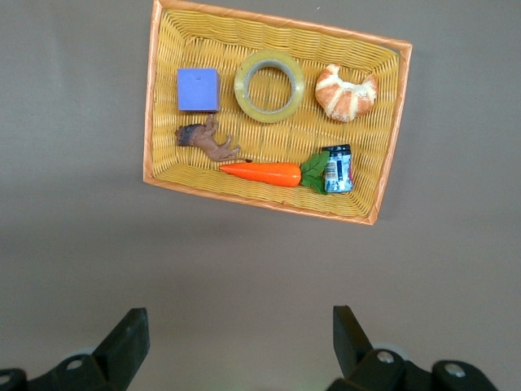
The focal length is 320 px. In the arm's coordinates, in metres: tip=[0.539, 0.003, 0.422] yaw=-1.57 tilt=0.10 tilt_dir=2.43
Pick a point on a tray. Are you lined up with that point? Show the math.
Tray: pixel (277, 19)
Spot straight below the gripper: (268, 187)
Gap right in the picture ≈ 0.015 m
Gap up in the picture ≈ 0.258 m
Picture right, in the arm's axes = (cos(yaw), sin(yaw)) = (cos(-1.57), sin(-1.57)) = (0.001, -1.000)
Picture up, in the arm's axes = (-sin(yaw), cos(yaw)) = (1.000, 0.001)
Move = gap right × picture right + gap up × picture up = 0.015 × (0.001, -1.000) + 0.258 × (1.000, 0.001) = (0.258, -0.015) m
New position = tip + move = (0.539, 0.003) + (0.258, -0.015) = (0.797, -0.012) m
Distance to move = √(0.258² + (-0.015)²) = 0.258 m
Lined up (within 0.02 m)? 0.258 ≥ 0.02, so no
